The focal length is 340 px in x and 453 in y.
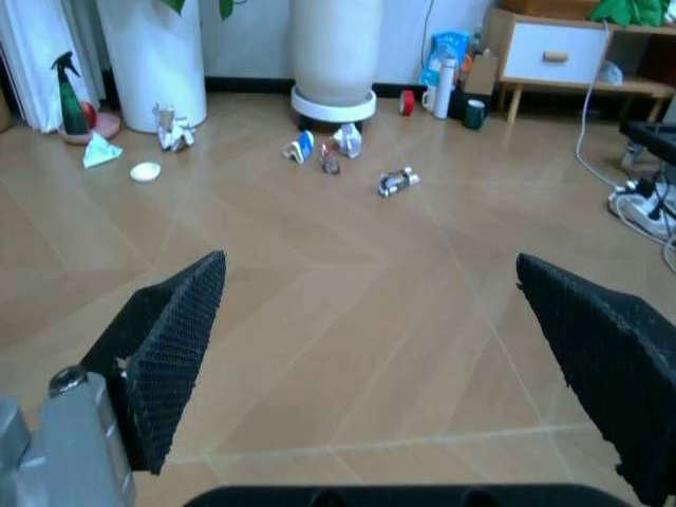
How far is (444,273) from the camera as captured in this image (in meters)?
0.88

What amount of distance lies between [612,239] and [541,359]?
0.59 m

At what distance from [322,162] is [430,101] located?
81.4cm

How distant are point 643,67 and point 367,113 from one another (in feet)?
5.62

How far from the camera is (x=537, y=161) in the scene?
1.42 m

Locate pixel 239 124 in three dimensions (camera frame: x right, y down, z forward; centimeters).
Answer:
(-42.1, -42.5, 149.1)

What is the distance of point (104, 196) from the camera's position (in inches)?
40.07

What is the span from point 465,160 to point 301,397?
3.572 ft

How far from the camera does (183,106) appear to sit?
1.37m

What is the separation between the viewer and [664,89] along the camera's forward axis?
1683 millimetres

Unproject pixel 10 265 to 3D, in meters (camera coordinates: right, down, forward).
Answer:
(-0.770, 0.025, 0.789)

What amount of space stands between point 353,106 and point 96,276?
102.9 cm

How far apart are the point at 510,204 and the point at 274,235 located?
80.4 centimetres

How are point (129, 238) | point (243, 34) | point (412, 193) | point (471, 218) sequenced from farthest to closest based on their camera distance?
point (243, 34), point (412, 193), point (471, 218), point (129, 238)

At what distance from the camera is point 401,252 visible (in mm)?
924

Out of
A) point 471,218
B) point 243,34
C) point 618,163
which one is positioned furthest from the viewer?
point 243,34

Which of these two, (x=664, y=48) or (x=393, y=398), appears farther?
(x=664, y=48)

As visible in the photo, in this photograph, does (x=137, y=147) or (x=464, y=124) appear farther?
(x=464, y=124)

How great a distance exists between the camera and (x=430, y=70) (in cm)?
174.3

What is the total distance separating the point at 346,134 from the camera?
1.30 m

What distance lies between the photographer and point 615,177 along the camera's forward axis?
1.35 meters

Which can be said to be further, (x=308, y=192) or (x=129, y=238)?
(x=308, y=192)

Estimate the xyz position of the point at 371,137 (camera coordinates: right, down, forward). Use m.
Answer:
(0.160, -0.374, 1.471)
